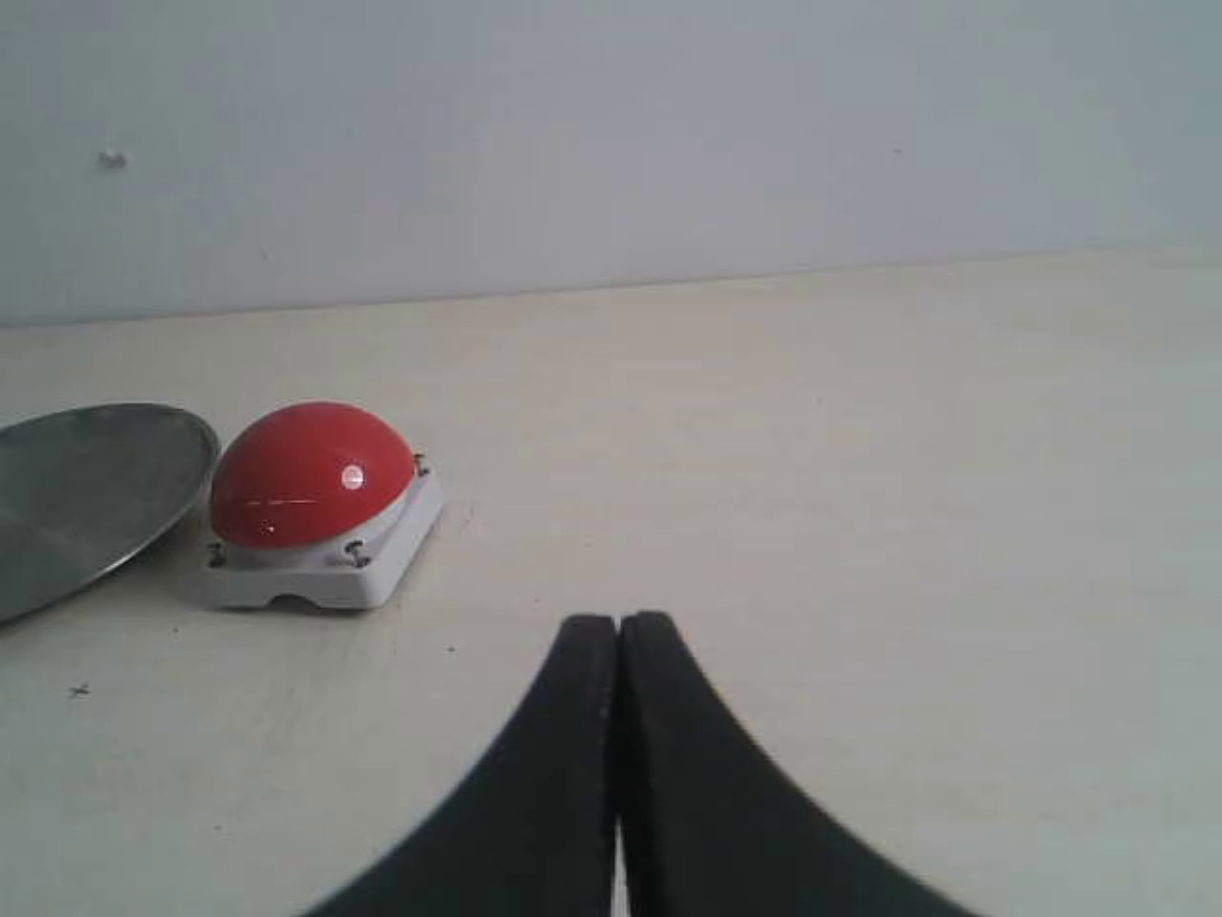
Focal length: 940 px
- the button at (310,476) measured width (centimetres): 10.2
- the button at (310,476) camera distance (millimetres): 401
